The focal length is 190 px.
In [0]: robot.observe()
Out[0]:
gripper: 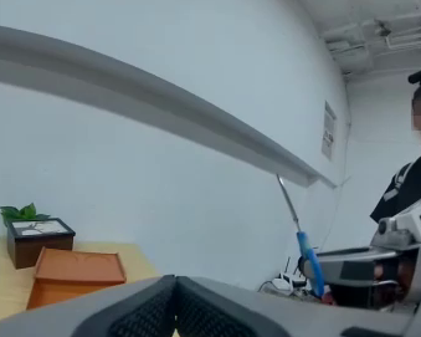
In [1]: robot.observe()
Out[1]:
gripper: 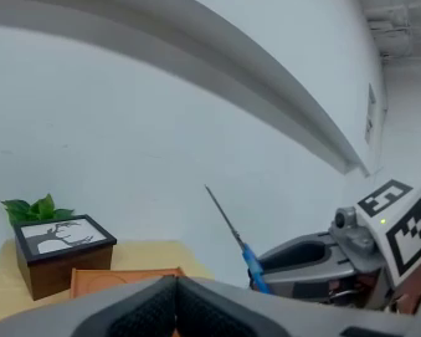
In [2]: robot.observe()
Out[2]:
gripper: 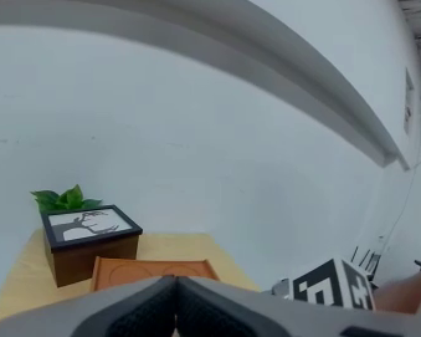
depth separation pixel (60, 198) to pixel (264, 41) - 20.3 cm
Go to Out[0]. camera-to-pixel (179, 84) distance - 77.3 cm
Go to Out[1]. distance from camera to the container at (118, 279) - 31.3 cm
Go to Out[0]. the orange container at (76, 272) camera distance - 37.4 cm
